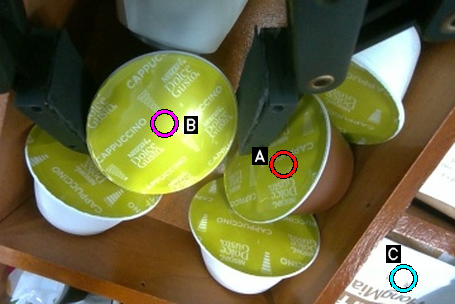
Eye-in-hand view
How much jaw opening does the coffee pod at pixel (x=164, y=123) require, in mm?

~45 millimeters.

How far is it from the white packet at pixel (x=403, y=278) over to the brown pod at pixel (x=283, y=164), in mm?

~72 millimeters.

